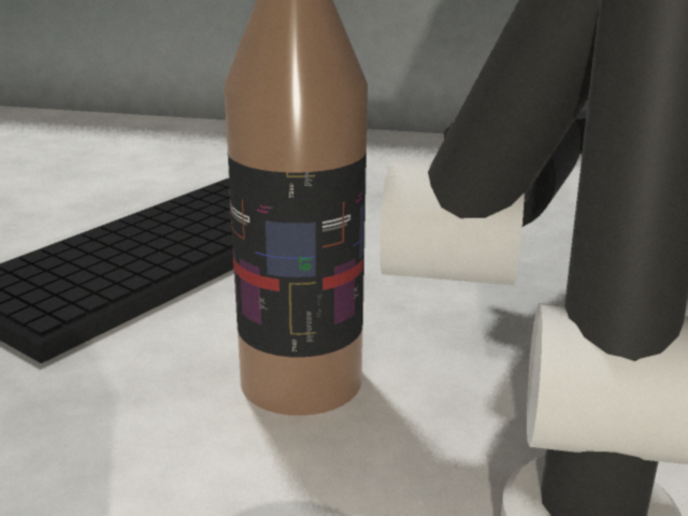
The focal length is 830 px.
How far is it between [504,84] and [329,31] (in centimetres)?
10.9

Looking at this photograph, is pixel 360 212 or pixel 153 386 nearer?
pixel 360 212

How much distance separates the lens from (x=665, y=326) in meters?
0.32

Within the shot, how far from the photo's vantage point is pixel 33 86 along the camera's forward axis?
107.2 centimetres

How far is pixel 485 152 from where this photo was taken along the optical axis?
36.1 cm

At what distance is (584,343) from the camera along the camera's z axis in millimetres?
324

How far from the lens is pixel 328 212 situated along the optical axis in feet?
1.43

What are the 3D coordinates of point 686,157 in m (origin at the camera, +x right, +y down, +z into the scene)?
(0.122, -0.036, 0.297)

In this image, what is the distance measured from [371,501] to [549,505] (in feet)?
0.32

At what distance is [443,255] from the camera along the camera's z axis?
0.39 m

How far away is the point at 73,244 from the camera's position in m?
0.66

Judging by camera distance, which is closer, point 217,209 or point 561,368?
point 561,368

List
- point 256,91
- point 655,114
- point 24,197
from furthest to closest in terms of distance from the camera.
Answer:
point 24,197 → point 256,91 → point 655,114

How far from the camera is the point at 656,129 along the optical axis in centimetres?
29.4

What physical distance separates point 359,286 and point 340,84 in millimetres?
120

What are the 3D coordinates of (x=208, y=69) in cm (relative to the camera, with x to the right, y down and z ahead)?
(-16.6, -23.0, 101.8)

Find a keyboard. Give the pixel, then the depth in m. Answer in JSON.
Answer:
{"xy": [114, 272], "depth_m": 0.617}

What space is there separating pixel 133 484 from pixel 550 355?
0.23 meters
